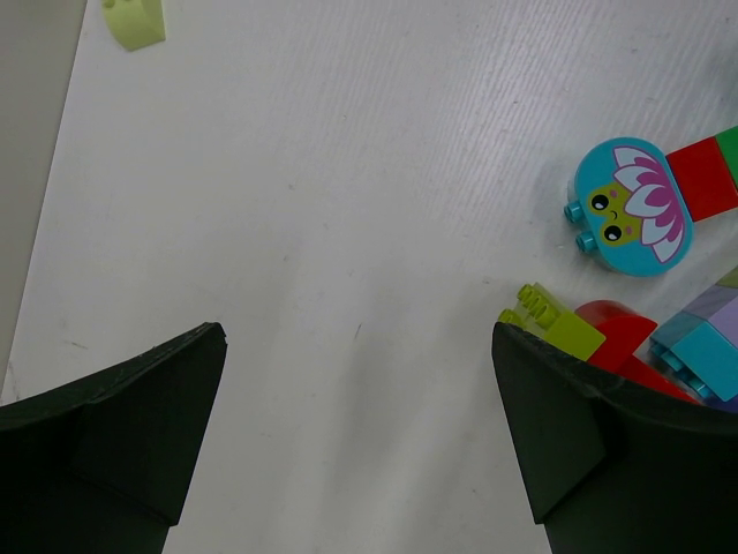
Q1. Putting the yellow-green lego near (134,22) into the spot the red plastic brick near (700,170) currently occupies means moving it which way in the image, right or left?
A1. right

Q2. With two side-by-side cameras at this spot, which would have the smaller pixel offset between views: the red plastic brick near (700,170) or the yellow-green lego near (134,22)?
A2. the yellow-green lego

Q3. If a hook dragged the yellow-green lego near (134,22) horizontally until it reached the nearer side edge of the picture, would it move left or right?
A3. left

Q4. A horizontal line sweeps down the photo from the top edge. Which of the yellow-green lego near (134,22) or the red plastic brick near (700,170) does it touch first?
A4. the yellow-green lego

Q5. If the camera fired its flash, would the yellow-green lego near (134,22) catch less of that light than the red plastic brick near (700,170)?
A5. yes

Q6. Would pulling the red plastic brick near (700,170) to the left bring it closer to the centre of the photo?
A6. yes

